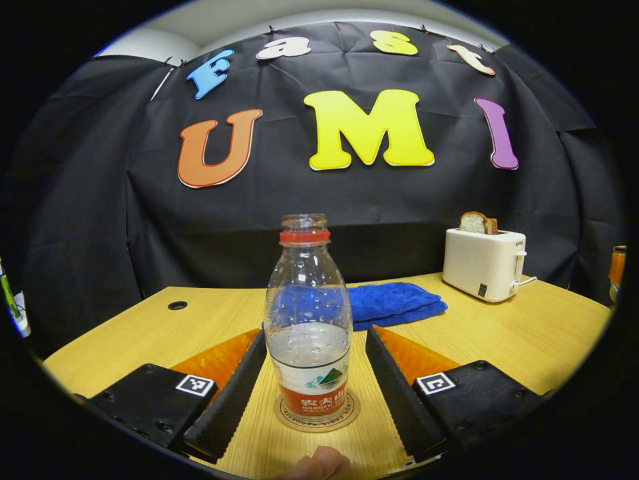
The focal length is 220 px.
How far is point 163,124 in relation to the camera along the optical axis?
0.533 m

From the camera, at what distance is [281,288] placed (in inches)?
4.51

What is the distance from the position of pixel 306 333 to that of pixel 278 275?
0.134ft

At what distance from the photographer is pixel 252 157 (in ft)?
1.729

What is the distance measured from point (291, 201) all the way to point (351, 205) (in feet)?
0.493

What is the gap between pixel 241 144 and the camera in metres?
0.530

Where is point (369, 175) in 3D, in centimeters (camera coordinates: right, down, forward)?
(12.6, -18.6, 50.3)

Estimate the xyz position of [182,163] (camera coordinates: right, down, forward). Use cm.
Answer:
(-44.2, -28.5, 54.5)

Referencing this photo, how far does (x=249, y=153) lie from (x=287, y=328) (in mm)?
564

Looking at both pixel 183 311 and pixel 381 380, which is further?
pixel 183 311

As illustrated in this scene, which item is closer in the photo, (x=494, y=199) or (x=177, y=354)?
(x=177, y=354)

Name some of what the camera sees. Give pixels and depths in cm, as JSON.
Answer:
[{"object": "bottle", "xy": [308, 327], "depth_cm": 10.7}]

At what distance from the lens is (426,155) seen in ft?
1.610

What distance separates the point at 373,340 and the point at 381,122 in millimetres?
583

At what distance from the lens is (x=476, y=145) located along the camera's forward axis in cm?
46.1

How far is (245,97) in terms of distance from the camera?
0.528 metres

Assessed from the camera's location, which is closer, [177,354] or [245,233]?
[177,354]

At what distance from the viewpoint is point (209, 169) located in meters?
0.539
